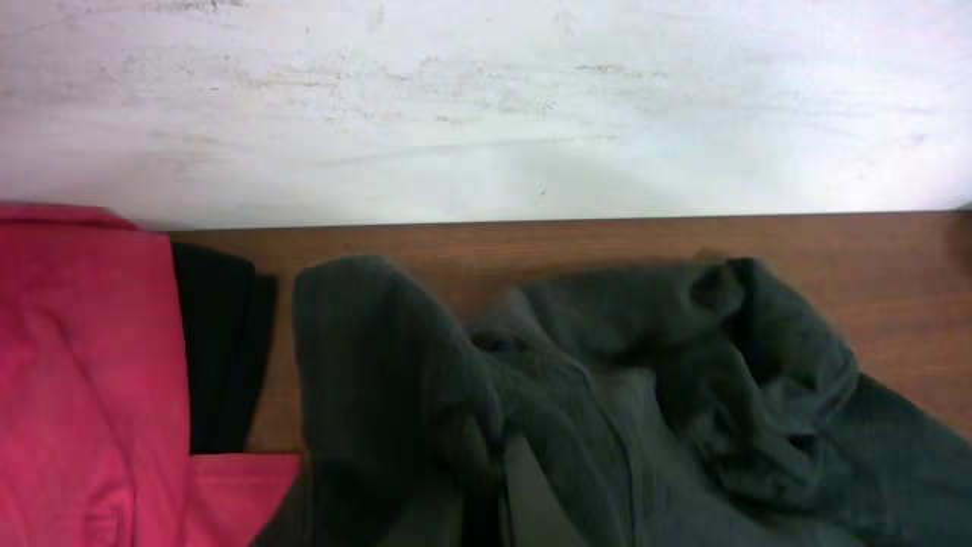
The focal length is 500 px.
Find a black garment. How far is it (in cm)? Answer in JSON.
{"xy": [228, 297], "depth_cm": 30.6}
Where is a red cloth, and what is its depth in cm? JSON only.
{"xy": [107, 485], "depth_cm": 23.9}
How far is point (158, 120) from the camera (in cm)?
24.3
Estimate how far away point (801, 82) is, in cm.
28.1
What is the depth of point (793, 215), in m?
0.43
